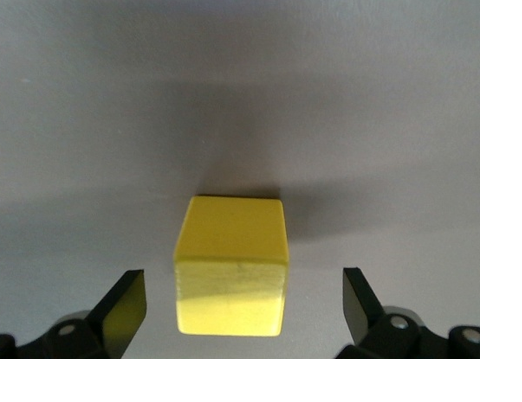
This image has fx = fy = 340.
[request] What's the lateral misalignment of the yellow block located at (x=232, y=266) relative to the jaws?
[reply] Left: 0.4 centimetres.
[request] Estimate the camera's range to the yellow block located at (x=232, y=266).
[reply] 14.4 centimetres.
